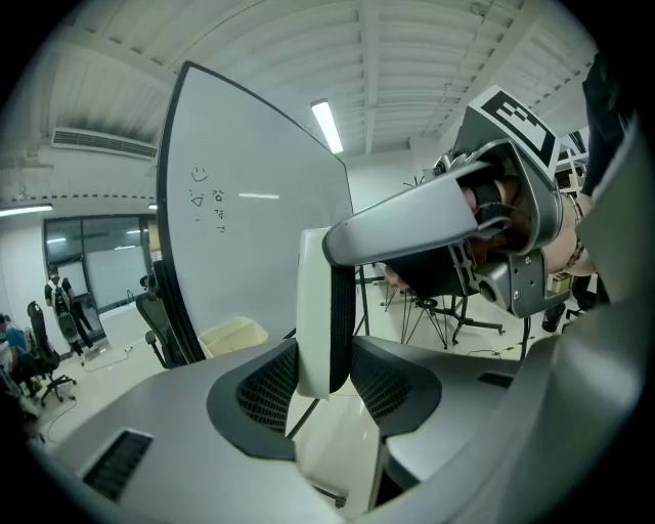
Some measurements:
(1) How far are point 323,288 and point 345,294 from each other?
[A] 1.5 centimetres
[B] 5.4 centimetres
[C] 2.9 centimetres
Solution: A
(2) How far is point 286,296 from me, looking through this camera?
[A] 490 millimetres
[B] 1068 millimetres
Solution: A
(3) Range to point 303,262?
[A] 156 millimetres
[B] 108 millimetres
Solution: B
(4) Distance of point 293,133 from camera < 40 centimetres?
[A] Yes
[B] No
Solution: B
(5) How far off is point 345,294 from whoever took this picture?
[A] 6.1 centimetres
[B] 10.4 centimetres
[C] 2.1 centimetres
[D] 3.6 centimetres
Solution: B
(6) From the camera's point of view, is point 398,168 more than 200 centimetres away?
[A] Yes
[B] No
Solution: A
